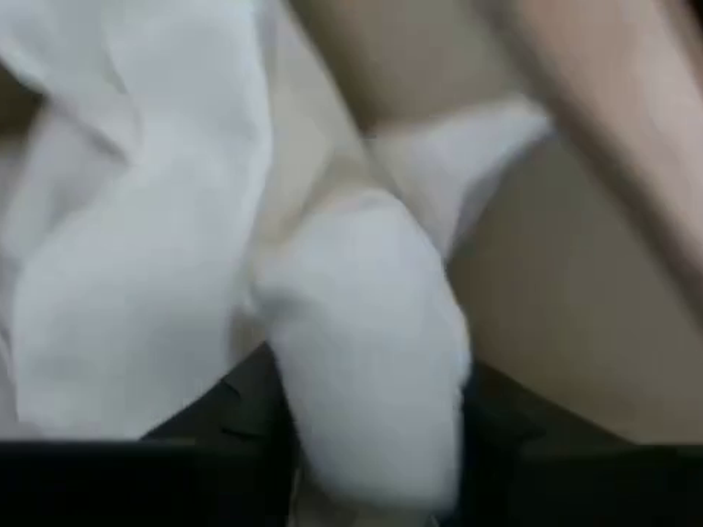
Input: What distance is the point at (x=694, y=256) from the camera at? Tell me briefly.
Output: I'd say 17 inches.
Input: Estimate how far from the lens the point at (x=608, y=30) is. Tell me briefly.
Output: Its depth is about 17 inches.
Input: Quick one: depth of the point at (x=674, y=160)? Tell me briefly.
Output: 17 inches.
